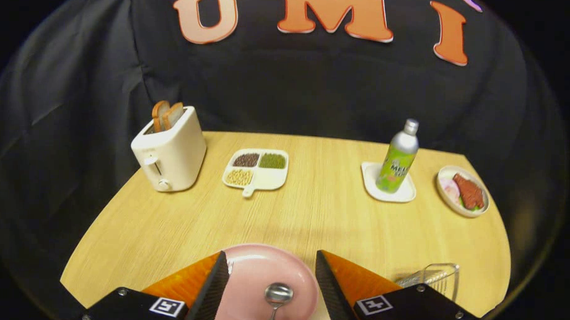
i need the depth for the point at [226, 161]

Approximately 58.7 cm.

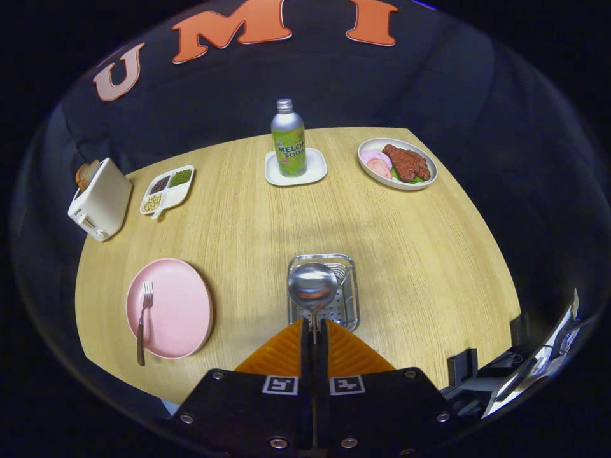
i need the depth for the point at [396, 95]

Approximately 52.1 cm.

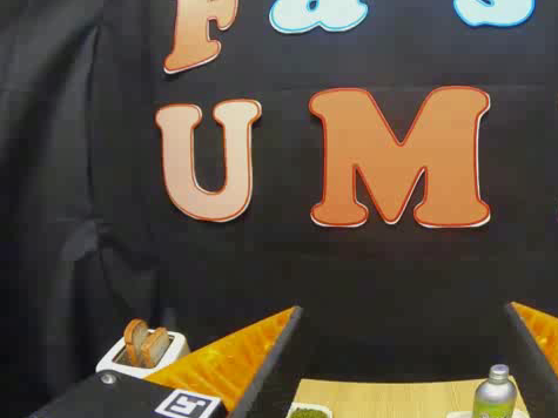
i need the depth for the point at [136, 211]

Approximately 100.8 cm.

